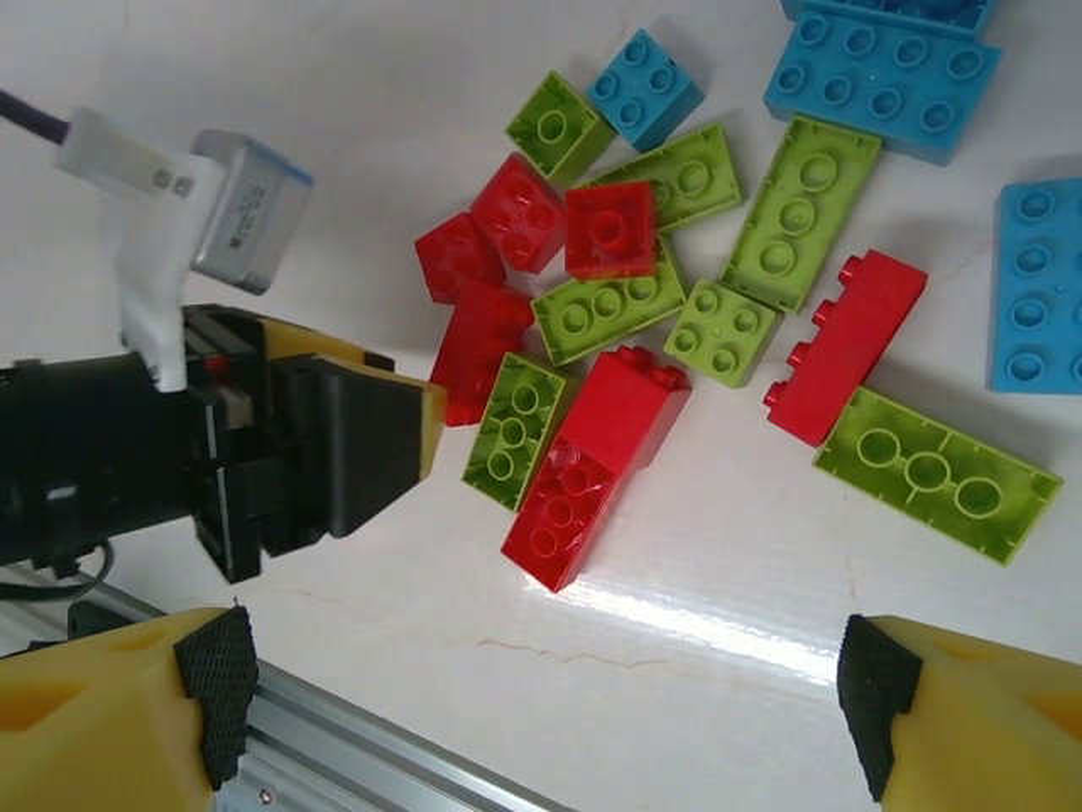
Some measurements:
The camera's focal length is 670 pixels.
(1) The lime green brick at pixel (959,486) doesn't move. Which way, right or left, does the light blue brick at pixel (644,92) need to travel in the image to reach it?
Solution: right
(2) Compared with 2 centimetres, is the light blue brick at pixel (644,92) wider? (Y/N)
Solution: Y
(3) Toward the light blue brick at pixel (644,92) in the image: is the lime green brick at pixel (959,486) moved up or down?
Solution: up
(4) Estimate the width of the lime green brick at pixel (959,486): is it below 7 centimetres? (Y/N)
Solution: Y
